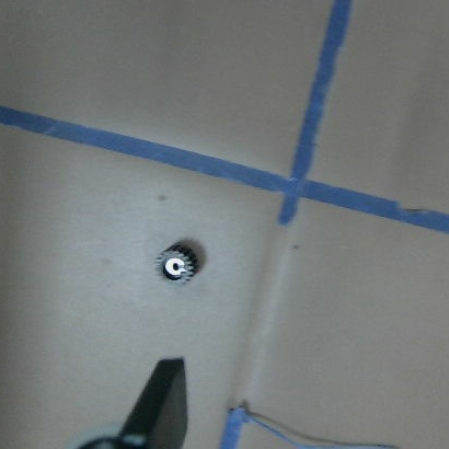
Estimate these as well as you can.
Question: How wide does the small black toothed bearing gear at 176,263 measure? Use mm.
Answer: approx. 22 millimetres

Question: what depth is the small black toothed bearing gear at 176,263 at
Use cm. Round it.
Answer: approx. 29 centimetres

